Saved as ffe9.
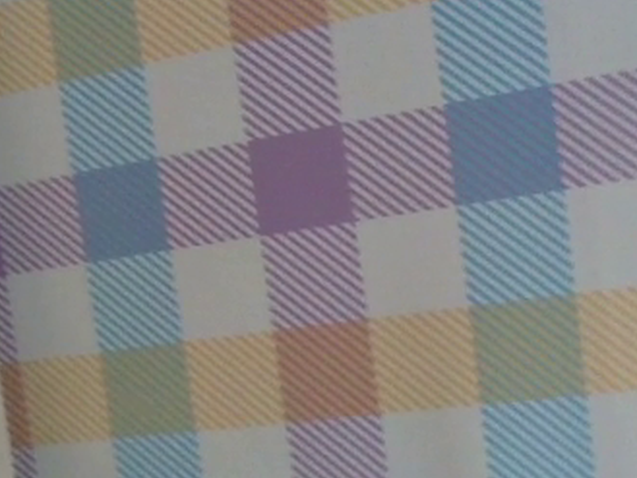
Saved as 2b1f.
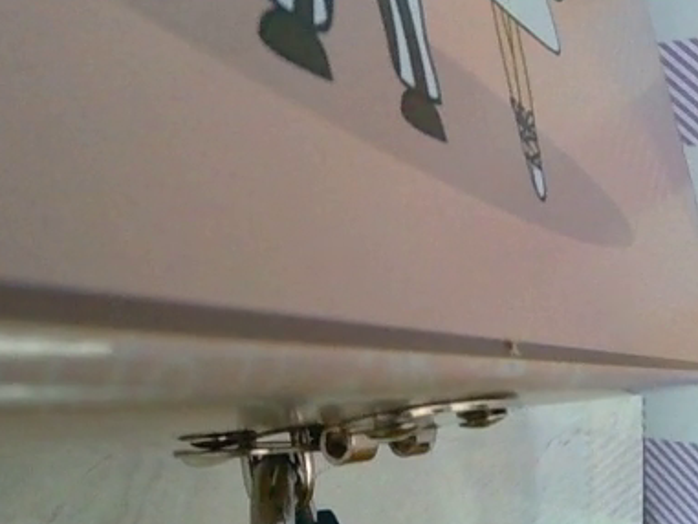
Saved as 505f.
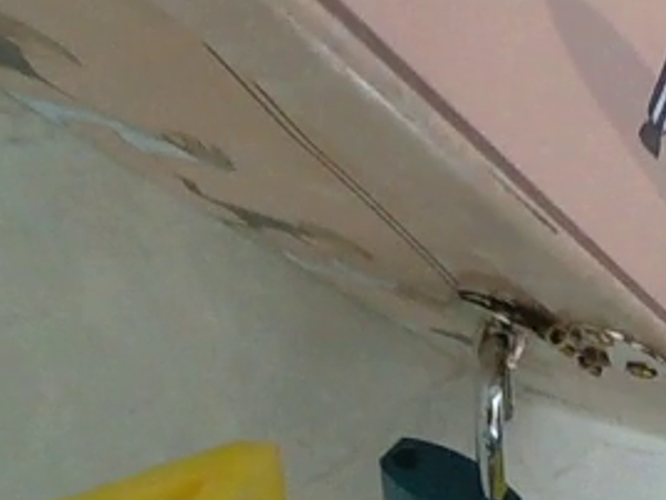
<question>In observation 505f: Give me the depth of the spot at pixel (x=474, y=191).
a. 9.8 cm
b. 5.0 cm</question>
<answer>a</answer>
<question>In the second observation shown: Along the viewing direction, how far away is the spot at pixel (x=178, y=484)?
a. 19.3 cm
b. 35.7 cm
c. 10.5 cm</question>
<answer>a</answer>
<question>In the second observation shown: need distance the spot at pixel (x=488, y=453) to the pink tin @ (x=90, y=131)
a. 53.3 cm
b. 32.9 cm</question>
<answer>b</answer>
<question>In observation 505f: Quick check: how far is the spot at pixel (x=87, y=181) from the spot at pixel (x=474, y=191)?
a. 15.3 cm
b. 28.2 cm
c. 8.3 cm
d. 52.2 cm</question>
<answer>c</answer>
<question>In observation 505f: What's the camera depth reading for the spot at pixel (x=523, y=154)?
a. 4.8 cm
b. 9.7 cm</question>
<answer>b</answer>
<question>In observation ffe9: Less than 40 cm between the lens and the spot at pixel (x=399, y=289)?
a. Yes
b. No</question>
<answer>b</answer>
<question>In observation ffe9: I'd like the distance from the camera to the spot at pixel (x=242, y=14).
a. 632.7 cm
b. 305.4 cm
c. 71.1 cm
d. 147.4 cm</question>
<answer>c</answer>
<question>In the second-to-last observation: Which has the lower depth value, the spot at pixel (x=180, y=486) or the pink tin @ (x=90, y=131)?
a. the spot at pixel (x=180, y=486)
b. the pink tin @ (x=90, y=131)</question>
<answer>b</answer>
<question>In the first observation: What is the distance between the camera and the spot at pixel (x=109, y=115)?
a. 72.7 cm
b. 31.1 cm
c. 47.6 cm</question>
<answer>a</answer>
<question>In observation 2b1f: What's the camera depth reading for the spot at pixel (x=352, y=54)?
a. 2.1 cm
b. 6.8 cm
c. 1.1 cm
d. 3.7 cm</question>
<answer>b</answer>
